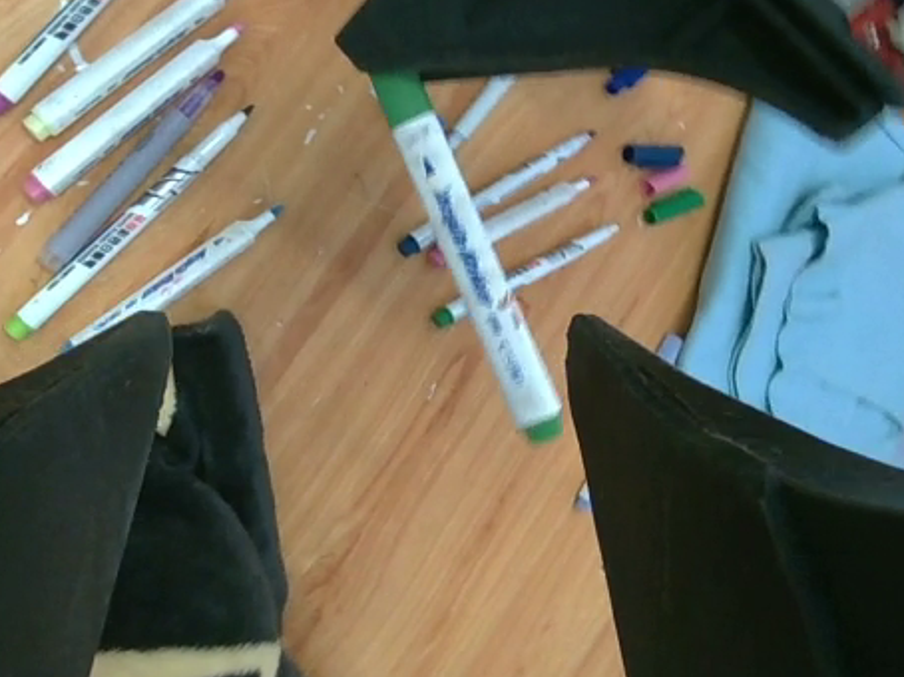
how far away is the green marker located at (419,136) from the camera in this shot About 20.4 centimetres
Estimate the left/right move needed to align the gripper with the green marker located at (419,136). 1.2 centimetres right
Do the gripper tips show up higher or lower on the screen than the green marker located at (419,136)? Lower
